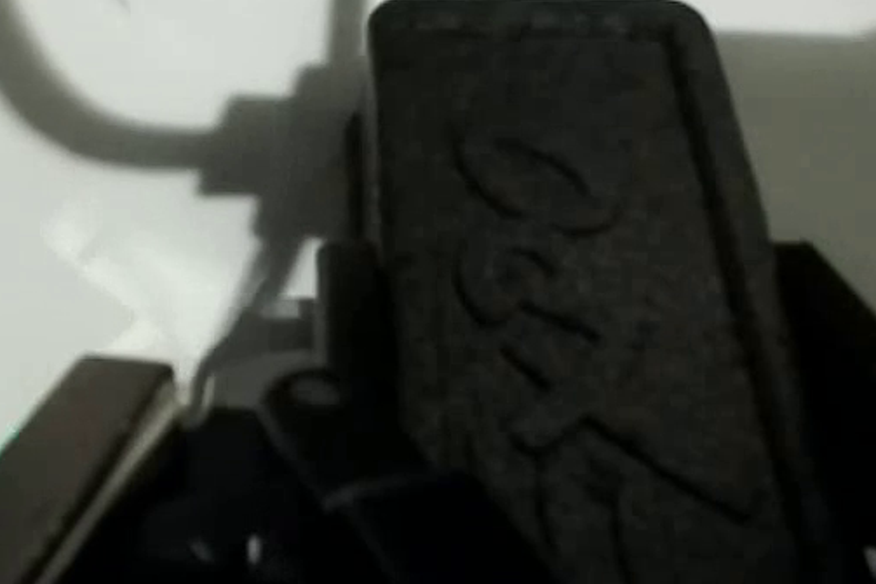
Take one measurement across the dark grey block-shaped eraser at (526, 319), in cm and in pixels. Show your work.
True size ≈ 4.6 cm
Endpoints: (395, 352), (771, 260)
Size in the image = √((771 - 395)² + (352 - 260)²) = 387 px
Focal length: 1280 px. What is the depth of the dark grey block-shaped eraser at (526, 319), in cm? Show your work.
Depth = focal length × true size / size in the image = 1280 × 4.6 / 387 = 15.2 cm
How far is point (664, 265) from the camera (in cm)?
14.9
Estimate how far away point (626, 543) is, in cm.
12.7
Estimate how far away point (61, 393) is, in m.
0.119
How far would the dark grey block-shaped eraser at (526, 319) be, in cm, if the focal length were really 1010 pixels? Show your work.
Depth = focal length × true size / size in the image = 1010 × 4.6 / 387 = 12.0 cm
